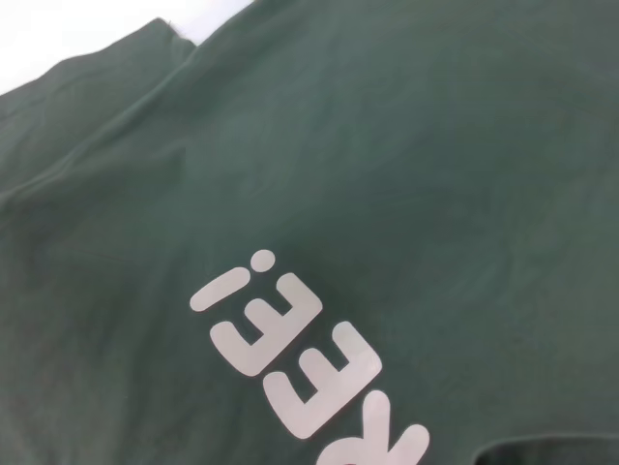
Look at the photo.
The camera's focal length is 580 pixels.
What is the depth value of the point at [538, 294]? Roughly 28.3 cm from the viewpoint.
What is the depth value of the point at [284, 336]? Roughly 29.5 cm from the viewpoint.
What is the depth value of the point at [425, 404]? Roughly 26.5 cm from the viewpoint.
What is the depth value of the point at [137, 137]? Roughly 38.0 cm from the viewpoint.
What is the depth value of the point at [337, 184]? Roughly 33.9 cm from the viewpoint.
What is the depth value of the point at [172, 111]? Roughly 38.7 cm from the viewpoint.
